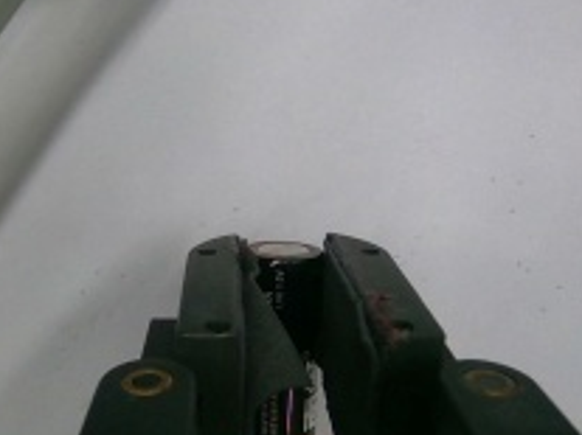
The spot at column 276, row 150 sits 13 cm from the camera.
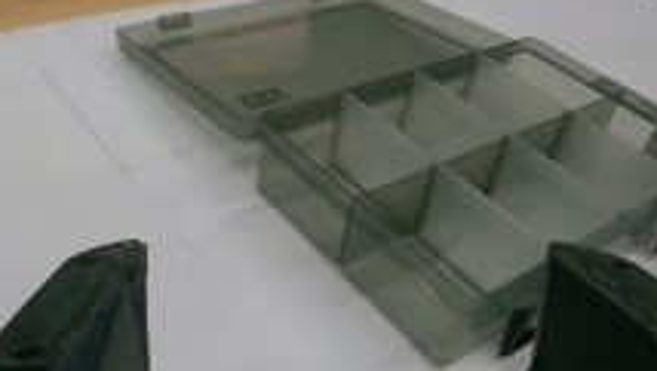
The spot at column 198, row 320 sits 25 cm from the camera.
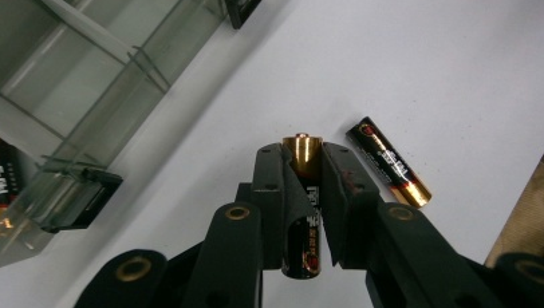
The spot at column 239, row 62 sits 15 cm from the camera.
